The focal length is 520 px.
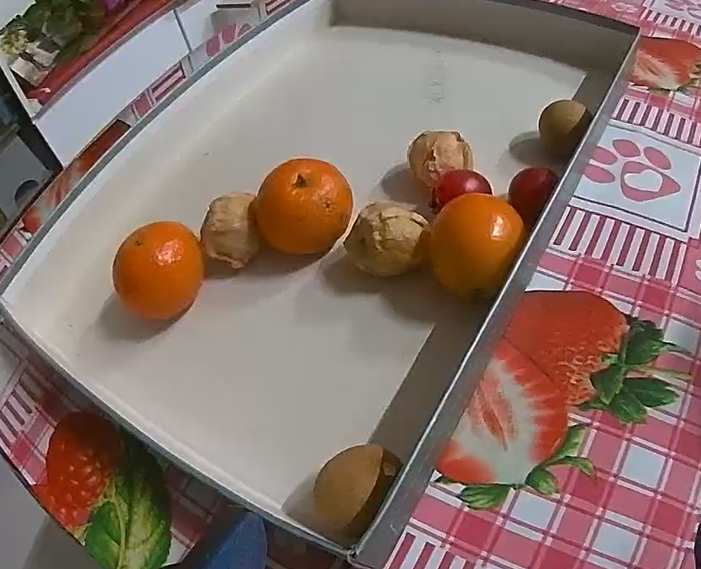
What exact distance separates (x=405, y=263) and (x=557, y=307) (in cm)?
5.7

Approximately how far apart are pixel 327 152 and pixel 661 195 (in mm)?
157

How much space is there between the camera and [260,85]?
0.306 m

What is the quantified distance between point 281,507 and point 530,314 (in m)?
0.108

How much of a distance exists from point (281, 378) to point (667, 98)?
250 mm

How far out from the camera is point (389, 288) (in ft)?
0.631

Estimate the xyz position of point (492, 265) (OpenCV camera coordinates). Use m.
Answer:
(0.045, -0.006, 0.161)

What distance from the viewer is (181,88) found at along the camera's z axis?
10.46 inches

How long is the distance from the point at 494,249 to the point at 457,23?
206 mm

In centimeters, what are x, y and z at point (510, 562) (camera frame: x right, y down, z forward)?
(4.3, 8.0, 12.8)

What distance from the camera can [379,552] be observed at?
0.123 meters

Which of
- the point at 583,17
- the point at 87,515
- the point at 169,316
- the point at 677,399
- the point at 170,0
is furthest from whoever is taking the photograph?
the point at 170,0

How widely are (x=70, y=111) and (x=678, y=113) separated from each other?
1504mm

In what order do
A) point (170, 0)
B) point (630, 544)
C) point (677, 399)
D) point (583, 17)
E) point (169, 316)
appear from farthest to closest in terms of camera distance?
1. point (170, 0)
2. point (583, 17)
3. point (169, 316)
4. point (677, 399)
5. point (630, 544)

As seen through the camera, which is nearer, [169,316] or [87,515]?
[87,515]

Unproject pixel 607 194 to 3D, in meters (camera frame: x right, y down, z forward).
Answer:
(0.109, -0.042, 0.204)

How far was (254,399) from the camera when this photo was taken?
0.584 ft

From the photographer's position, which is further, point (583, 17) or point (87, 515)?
point (583, 17)

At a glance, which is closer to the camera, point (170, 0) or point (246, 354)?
point (246, 354)

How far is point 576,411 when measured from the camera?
0.495 ft

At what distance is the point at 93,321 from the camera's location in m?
0.222

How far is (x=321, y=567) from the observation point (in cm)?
14.0

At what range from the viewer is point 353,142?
0.249 metres
